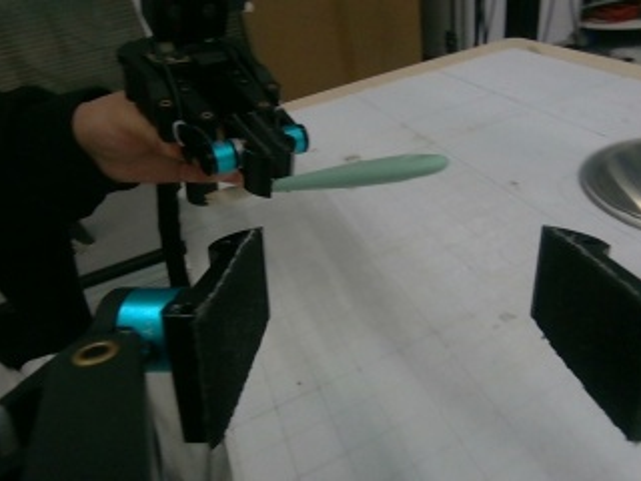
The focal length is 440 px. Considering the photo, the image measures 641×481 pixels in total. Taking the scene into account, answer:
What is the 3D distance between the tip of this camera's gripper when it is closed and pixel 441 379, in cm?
13.2

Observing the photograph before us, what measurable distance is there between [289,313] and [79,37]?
2.47 meters

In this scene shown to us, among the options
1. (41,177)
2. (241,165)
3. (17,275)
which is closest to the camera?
(241,165)

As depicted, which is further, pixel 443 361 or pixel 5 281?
pixel 5 281

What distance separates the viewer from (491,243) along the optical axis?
0.956 ft

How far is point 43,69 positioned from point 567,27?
2.77 meters

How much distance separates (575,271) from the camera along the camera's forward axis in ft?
0.27

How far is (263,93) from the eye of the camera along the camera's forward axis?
24.5 centimetres

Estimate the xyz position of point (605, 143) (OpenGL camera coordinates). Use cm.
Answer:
(25.3, 8.6, -36.4)

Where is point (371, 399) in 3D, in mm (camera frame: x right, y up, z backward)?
(26, -80, -218)

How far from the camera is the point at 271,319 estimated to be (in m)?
0.28

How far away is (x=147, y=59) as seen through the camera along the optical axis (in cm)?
24.2

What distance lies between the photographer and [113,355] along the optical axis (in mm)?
64

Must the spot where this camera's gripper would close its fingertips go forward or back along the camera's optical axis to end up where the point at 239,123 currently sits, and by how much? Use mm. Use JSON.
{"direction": "forward", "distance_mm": 103}

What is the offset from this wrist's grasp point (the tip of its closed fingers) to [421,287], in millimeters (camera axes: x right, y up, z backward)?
(46, -23, -161)

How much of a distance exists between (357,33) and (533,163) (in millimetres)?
1722

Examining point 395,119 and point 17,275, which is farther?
point 395,119

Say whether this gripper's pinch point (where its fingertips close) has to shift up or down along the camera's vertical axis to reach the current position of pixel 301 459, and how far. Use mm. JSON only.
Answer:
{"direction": "down", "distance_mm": 95}

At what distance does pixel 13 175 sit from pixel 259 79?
0.21 meters

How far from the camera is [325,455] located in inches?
7.90

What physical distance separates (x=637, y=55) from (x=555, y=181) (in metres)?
2.71

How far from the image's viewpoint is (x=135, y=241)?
1.61m

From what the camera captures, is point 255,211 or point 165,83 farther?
point 255,211

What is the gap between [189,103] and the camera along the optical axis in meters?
0.22

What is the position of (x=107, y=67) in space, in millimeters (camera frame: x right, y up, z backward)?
(-1079, 883, -2298)

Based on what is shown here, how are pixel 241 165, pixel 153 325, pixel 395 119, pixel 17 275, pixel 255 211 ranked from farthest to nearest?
pixel 395 119, pixel 17 275, pixel 255 211, pixel 241 165, pixel 153 325

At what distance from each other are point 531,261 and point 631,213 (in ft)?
0.28
